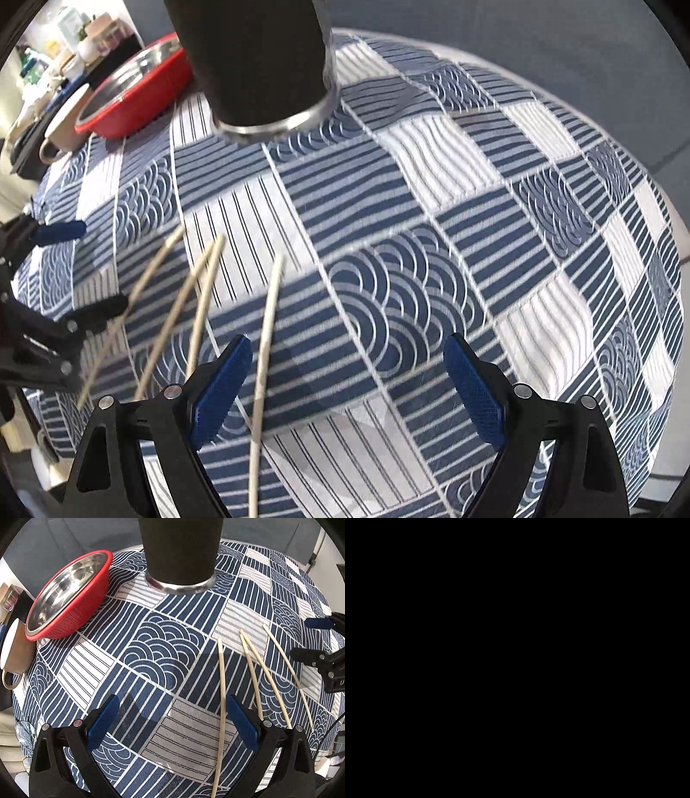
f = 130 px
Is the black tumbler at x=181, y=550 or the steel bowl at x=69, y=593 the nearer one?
The black tumbler.
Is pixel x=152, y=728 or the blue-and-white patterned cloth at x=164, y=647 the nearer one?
Pixel x=152, y=728.
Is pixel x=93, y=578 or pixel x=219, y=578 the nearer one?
Pixel x=93, y=578.
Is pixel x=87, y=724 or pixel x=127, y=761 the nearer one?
Pixel x=87, y=724.
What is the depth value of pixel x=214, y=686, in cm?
12.7 centimetres.
